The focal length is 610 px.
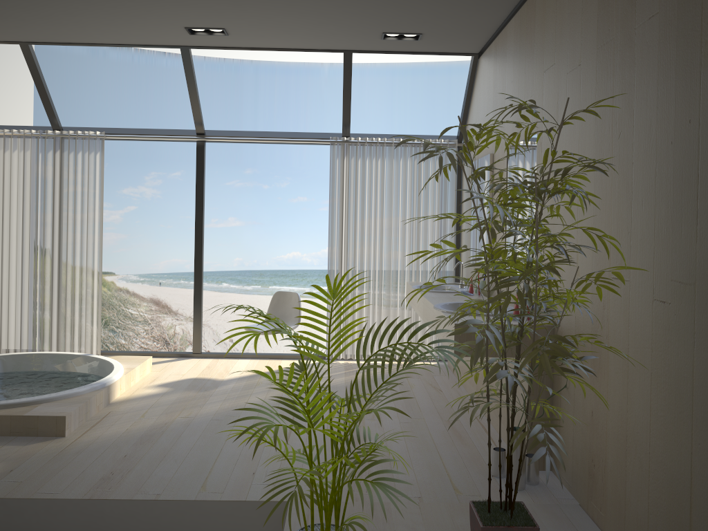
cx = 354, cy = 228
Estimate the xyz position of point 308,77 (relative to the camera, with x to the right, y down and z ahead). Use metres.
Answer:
(-1.19, -3.98, 16.07)

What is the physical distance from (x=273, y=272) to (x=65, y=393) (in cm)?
1208

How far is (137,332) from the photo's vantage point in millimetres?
15159

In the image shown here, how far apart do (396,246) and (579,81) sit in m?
2.96

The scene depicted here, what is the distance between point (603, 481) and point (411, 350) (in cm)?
126

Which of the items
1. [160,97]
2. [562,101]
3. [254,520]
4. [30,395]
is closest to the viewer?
[254,520]

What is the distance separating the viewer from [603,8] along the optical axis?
2710 mm

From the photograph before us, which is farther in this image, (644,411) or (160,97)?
(160,97)

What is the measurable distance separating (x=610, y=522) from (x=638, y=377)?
0.68 m

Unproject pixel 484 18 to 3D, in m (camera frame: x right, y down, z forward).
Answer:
(0.92, -1.48, 4.30)

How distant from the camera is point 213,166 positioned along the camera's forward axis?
15765 millimetres

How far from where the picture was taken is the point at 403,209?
18.8 ft

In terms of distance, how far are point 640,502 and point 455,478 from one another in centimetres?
103

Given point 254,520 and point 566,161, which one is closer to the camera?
point 566,161

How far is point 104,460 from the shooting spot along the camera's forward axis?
3.27 meters

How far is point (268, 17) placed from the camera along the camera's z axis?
4.37 metres

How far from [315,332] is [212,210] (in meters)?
4.15

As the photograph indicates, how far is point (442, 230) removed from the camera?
5764 millimetres

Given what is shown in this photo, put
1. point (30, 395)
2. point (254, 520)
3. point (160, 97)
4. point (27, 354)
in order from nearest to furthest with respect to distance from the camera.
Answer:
point (254, 520) → point (30, 395) → point (27, 354) → point (160, 97)

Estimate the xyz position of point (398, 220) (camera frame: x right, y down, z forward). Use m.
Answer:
(0.41, -0.08, 5.70)

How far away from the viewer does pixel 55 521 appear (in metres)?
2.80

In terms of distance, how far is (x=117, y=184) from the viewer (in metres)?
14.9
